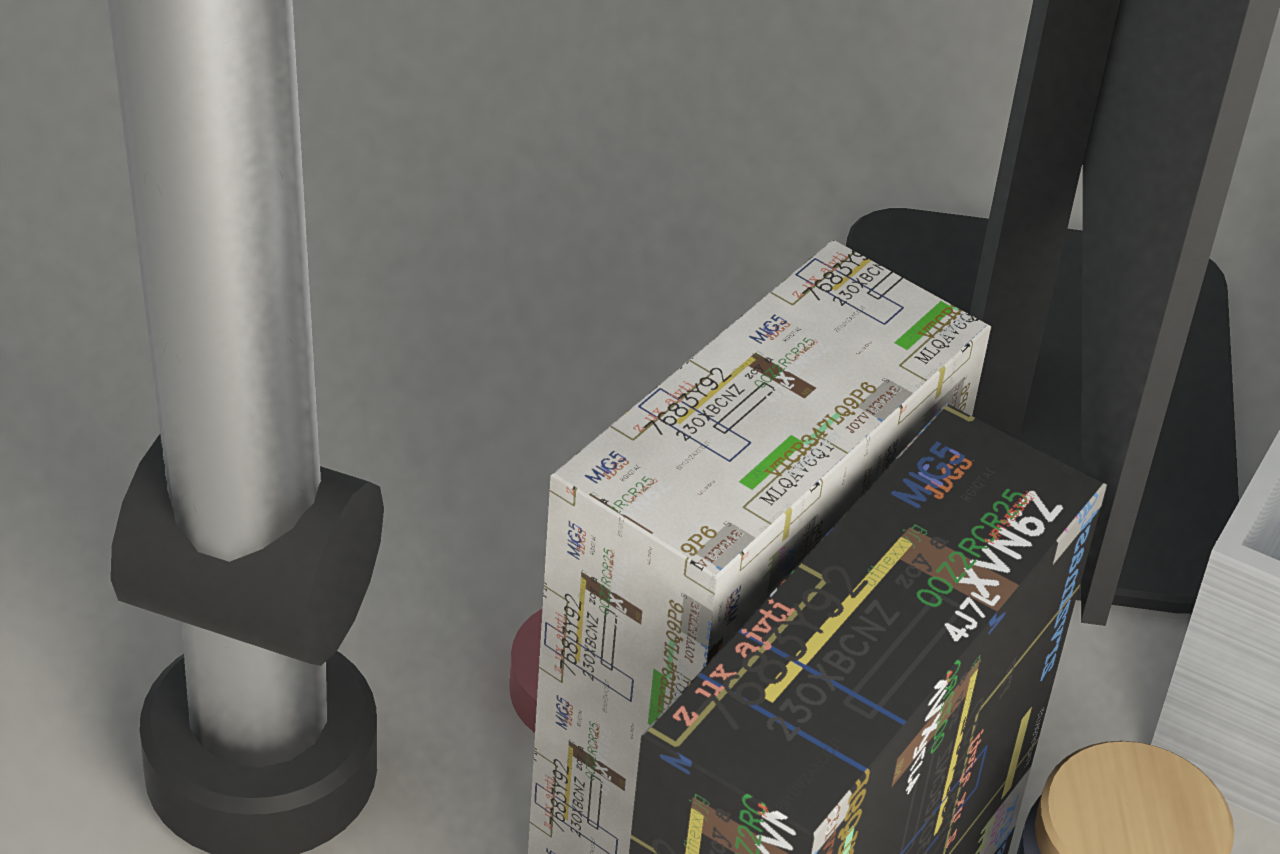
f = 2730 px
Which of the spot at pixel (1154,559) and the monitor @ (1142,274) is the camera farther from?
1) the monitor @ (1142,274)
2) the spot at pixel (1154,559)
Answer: 2)
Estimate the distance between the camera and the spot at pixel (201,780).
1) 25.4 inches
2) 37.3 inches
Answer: 2)
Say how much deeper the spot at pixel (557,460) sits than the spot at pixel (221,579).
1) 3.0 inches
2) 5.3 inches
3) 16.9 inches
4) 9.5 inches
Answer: 4)
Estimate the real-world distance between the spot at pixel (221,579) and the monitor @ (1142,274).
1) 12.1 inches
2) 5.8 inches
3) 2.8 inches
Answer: 1)
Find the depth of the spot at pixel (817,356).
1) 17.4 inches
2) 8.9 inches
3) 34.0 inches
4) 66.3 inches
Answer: 3)
